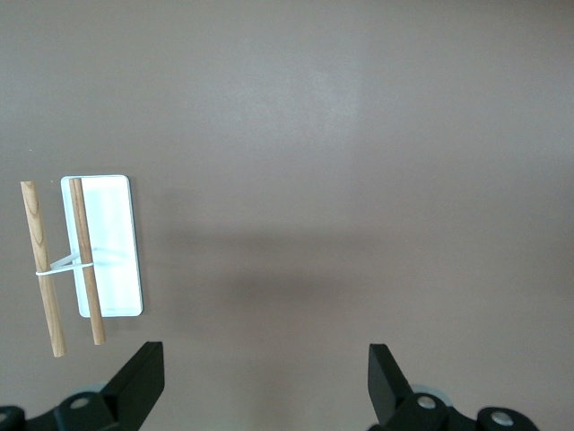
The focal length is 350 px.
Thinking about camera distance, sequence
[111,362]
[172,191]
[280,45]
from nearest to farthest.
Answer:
[280,45] < [172,191] < [111,362]

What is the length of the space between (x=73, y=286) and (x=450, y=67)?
71.2 centimetres

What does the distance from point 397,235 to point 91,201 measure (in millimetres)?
505

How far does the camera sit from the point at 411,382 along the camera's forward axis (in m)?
0.632

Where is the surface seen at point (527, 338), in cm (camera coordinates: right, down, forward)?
(42.8, 21.5, 61.9)

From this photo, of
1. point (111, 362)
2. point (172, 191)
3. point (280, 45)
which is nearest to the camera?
point (280, 45)

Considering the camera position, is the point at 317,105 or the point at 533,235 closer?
the point at 317,105

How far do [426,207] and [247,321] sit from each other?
0.358 m

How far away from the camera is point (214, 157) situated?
1.814 feet

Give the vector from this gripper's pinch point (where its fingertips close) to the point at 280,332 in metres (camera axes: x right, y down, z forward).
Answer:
(-0.006, 0.136, 0.446)

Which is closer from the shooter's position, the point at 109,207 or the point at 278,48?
the point at 278,48

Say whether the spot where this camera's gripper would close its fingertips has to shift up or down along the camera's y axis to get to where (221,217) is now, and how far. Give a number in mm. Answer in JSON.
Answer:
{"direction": "up", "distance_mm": 65}

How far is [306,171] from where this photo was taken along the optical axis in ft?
1.833

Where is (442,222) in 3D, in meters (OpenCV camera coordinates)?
(0.255, 0.005, 0.577)

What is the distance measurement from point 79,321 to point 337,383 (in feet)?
1.545

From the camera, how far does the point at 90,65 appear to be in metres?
0.525

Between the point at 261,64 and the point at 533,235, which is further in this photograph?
the point at 533,235

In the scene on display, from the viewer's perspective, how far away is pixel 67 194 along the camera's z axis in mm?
556

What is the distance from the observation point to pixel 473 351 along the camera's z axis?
622 mm

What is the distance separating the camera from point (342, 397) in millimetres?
636

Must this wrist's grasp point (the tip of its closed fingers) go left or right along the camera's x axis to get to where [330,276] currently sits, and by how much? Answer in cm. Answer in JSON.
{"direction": "right", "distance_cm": 8.0}

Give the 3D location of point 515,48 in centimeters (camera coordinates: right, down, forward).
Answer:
(34.6, -26.1, 52.9)

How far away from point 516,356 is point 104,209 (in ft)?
2.505

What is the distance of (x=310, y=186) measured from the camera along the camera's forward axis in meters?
0.564

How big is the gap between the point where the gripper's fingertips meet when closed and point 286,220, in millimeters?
413

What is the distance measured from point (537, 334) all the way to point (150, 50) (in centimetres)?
80.8

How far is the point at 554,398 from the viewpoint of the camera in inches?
25.26
